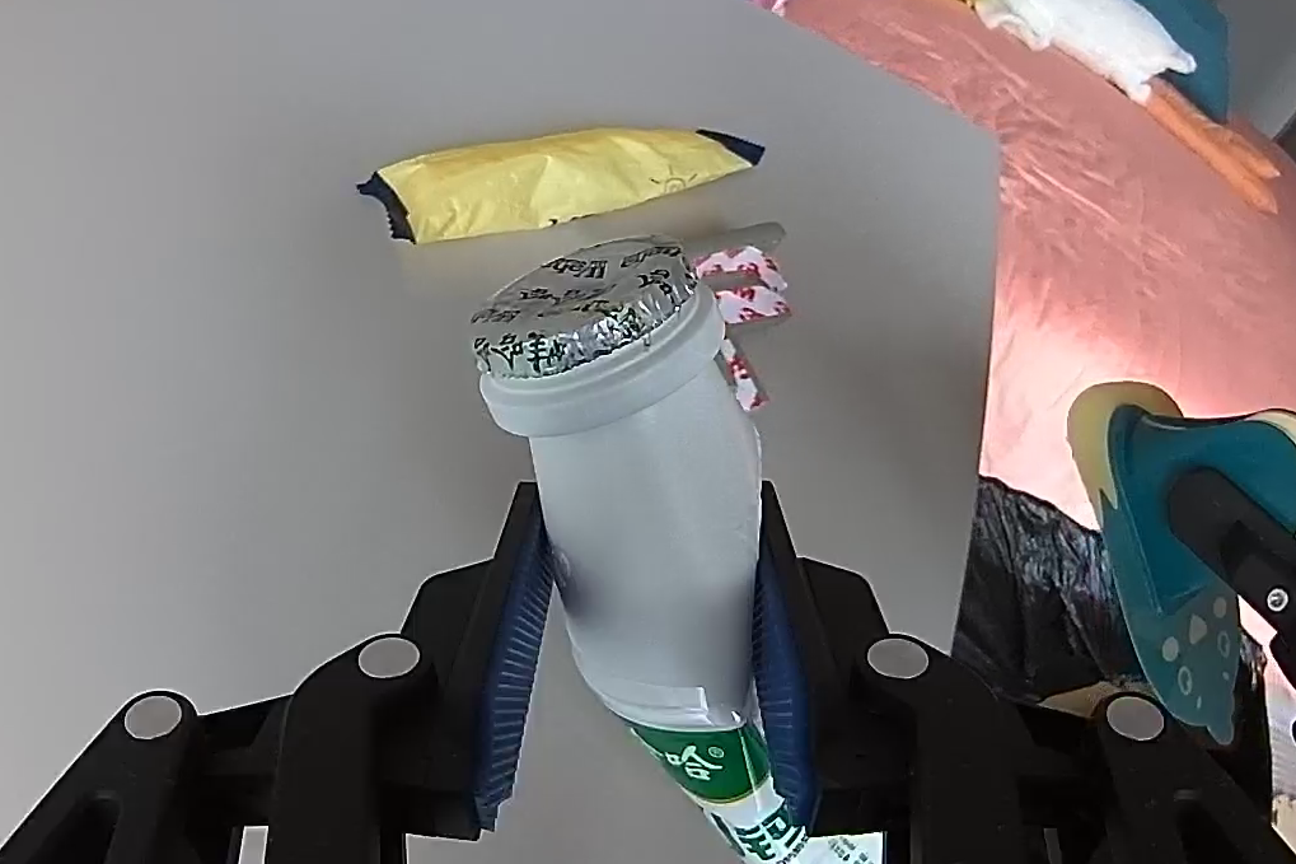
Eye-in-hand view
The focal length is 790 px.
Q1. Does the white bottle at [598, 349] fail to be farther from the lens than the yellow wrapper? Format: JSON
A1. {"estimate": "yes"}

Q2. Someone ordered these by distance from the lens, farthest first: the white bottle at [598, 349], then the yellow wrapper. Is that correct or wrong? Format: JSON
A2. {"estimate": "wrong"}

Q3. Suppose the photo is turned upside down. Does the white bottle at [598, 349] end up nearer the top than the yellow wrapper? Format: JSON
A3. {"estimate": "yes"}

